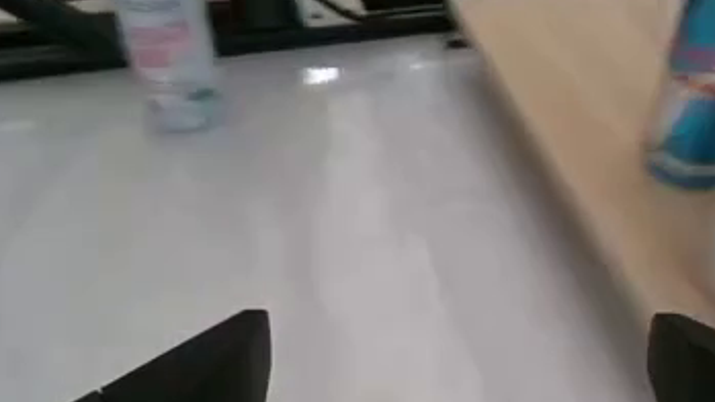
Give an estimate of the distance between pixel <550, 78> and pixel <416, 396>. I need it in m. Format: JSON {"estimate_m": 0.25}
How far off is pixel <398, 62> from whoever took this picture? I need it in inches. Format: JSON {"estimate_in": 23}
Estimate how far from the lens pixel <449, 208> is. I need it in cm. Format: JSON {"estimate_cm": 45}
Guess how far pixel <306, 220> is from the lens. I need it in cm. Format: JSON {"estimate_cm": 44}
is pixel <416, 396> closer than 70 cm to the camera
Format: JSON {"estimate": true}
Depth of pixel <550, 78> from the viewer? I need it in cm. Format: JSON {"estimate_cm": 46}
